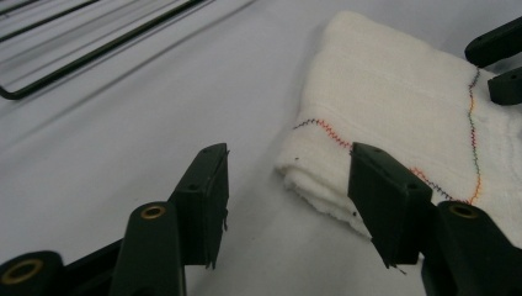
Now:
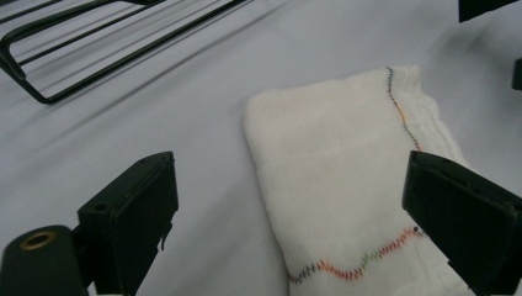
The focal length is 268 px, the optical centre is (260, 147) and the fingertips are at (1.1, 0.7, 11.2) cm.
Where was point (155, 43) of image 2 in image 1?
[135, 32]
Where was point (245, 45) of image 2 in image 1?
[234, 31]
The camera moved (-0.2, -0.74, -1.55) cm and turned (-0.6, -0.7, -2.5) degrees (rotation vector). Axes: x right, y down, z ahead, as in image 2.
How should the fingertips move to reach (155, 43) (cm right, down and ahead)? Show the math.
Match in image 1: (135, 32)
Lens distortion: small
Corrected for the turn = (135, 32) rotated by (0.6, 0.7, 2.5) degrees = (144, 24)
Disparity in y = 24 - 43 = -19 px
Pixels from centre = 24 - 147 = -123 px
Depth = (focal length * move down - pixels from centre * move ahead) / disparity = (268 * (-0.74) - (-123) * (-1.55)) / (-19) = (-198.32 - 190.65) / (-19) = -388.97 / (-19) = 20.5 cm
Right of the camera = (x - centre x) * depth / focal length = (155 - 260) * 20.5 / 268 = -8.0 cm
Down from the camera = (y - centre y) * depth / focal length = (43 - 147) * 20.5 / 268 = -8.0 cm
From the fingertips = (right, down, depth) - fingertips = (-8.0, -8.0, 20.5) - (1.1, 0.7, 11.2) = (-9.1, -8.7, 9.3) cm
Between the fingers? no
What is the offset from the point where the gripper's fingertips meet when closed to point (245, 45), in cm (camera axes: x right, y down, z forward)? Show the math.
Match in image 1: (234, 31)
Lens distortion: small
Corrected for the turn = (234, 31) rotated by (0.6, 0.7, 2.5) degrees = (242, 27)
Disparity in y = 27 - 45 = -18 px
Pixels from centre = 27 - 147 = -120 px
Depth = (focal length * move down - pixels from centre * move ahead) / disparity = (268 * (-0.74) - (-120) * (-1.55)) / (-18) = (-198.32 - 186) / (-18) = -384.32 / (-18) = 21.4 cm
Right of the camera = (x - centre x) * depth / focal length = (245 - 260) * 21.4 / 268 = -1.2 cm
Down from the camera = (y - centre y) * depth / focal length = (45 - 147) * 21.4 / 268 = -8.1 cm
From the fingertips = (right, down, depth) - fingertips = (-1.2, -8.1, 21.4) - (1.1, 0.7, 11.2) = (-2.3, -8.8, 10.2) cm
Between the fingers? no
